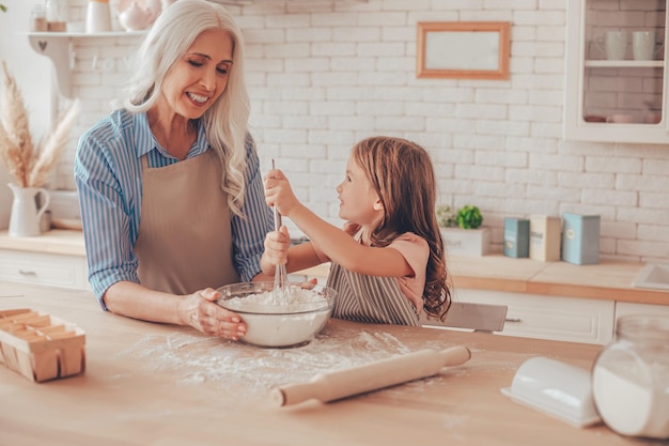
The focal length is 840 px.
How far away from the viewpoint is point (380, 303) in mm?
2299

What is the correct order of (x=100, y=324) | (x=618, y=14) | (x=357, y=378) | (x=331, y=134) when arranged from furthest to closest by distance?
1. (x=331, y=134)
2. (x=618, y=14)
3. (x=100, y=324)
4. (x=357, y=378)

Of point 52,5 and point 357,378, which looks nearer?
point 357,378

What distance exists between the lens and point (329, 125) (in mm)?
4367

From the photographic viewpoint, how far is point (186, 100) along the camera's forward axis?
8.18ft

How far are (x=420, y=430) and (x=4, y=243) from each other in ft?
11.1

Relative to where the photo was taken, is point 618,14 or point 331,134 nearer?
point 618,14

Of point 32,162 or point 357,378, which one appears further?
point 32,162

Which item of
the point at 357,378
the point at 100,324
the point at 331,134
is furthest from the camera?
the point at 331,134

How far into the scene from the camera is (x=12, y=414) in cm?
156

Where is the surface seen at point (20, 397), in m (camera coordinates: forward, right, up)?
(1.65, -0.62, -0.34)

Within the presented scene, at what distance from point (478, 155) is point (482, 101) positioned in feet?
0.88

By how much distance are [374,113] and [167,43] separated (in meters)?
1.96

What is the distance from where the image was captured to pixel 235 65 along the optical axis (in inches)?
103

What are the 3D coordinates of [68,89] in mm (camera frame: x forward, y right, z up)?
(4809, -1528, 769)

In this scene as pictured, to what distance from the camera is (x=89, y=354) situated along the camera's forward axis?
1916 millimetres

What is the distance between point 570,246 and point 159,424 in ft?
9.12

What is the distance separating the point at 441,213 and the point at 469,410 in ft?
8.47

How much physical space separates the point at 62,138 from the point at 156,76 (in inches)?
83.9

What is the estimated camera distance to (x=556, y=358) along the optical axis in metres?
1.93

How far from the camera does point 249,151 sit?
2773mm

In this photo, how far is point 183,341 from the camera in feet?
6.62

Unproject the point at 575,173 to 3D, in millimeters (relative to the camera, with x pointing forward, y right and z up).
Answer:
(4023, 1160, 237)
